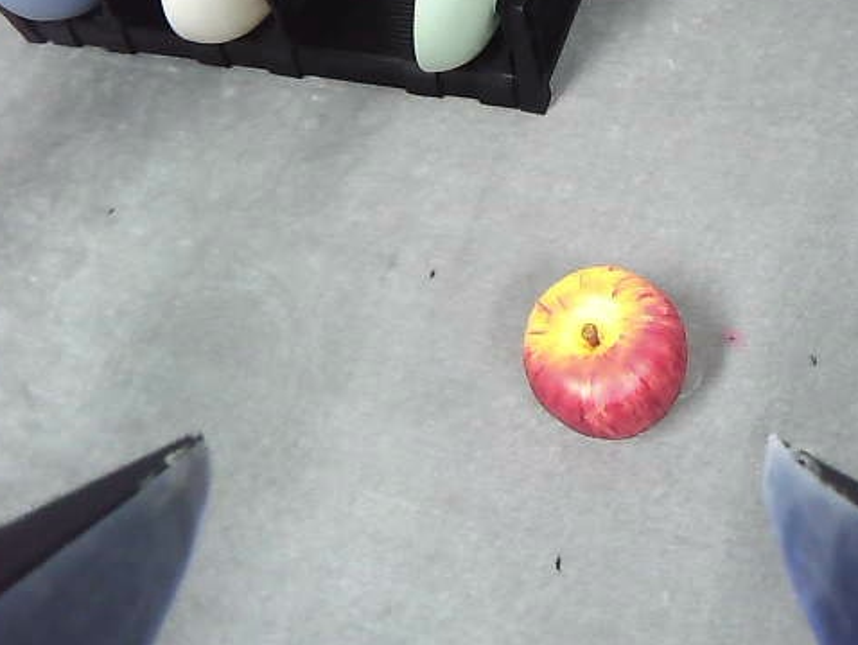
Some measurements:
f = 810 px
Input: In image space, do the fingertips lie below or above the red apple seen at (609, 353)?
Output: The fingertips appear below the red apple seen at (609, 353) in the picture.
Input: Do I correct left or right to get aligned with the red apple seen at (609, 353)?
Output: Right!
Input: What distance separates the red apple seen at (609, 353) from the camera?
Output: Roughly 330 millimeters from the viewpoint.
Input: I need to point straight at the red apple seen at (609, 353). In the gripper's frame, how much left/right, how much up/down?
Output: Go 43 millimeters to the right and 67 millimeters down.
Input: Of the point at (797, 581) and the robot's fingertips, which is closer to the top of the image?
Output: The robot's fingertips are nearer the top of the image than the point at (797, 581).
